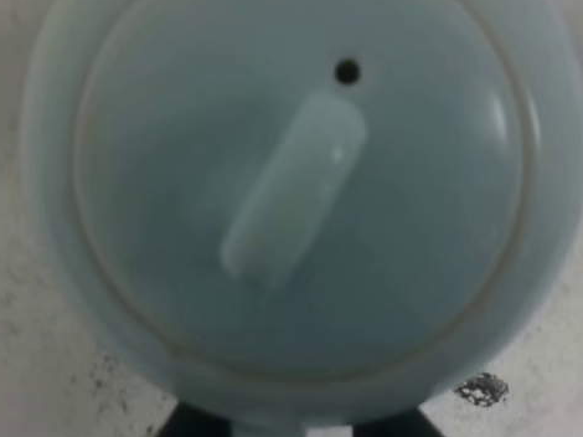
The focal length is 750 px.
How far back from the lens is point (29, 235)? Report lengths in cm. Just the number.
15.8
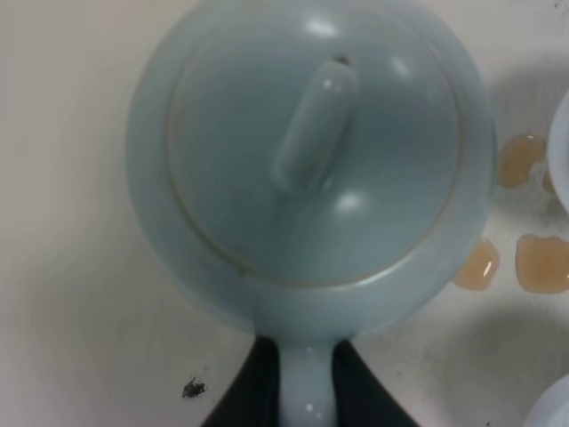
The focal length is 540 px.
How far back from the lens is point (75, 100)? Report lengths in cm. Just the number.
25.9
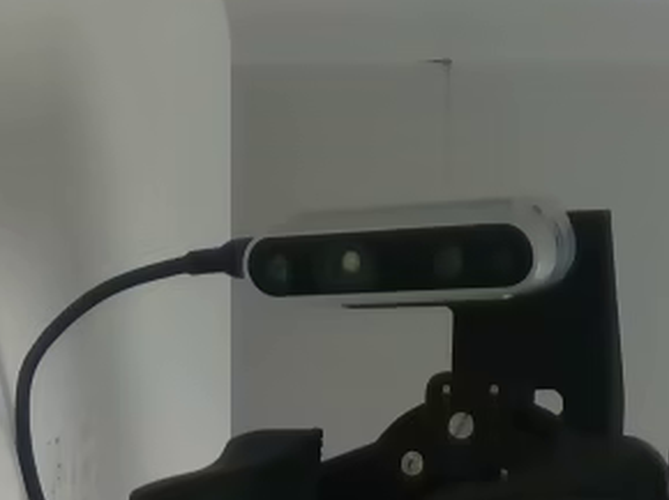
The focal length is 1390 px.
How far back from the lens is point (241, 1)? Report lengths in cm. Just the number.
105.6
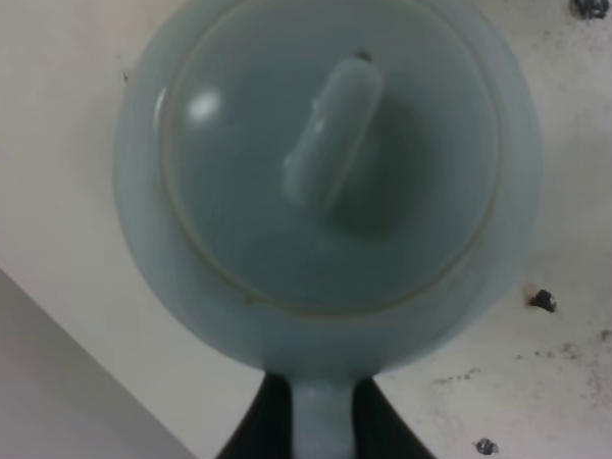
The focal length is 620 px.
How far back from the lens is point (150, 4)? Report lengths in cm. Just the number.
22.8
